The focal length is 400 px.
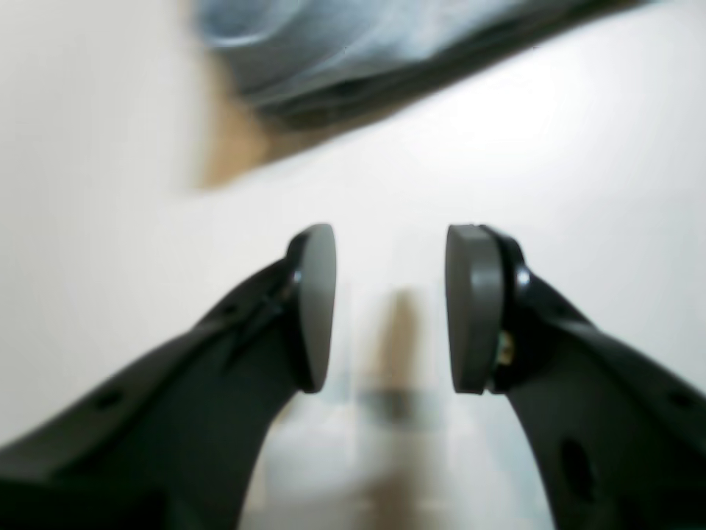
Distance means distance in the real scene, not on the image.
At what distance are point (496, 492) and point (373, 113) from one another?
16.1 centimetres

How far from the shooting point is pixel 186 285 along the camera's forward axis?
0.542 ft

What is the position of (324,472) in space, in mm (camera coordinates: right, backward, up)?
(-11, -166, -86)

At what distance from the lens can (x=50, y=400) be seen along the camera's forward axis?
173 millimetres

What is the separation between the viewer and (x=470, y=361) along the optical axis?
8.6 cm

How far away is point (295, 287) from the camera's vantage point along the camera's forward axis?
9.0 cm

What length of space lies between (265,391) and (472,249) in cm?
5.4

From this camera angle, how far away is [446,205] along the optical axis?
6.16 inches

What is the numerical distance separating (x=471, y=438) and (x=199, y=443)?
0.122 meters

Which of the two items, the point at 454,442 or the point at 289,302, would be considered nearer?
the point at 289,302

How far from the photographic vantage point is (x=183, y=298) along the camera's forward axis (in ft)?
0.543

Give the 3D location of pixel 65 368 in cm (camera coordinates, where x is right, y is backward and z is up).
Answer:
(-11.3, -17.1, -4.1)

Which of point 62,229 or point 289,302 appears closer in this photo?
point 289,302

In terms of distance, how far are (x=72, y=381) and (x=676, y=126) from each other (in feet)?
0.858

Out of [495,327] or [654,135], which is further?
[654,135]

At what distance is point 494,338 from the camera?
0.082 m

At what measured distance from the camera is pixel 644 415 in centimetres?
5.1
